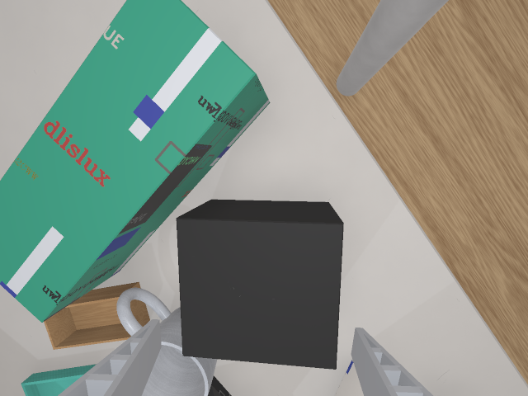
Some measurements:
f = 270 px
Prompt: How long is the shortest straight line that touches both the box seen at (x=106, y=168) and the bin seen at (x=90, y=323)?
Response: 1.4 centimetres

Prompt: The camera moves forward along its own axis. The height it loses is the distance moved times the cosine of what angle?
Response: 11°

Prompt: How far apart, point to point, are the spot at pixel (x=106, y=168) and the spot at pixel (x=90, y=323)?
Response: 20.7 centimetres

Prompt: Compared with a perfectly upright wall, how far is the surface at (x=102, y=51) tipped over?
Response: 90°

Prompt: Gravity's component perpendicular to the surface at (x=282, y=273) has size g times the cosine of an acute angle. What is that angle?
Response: 0°

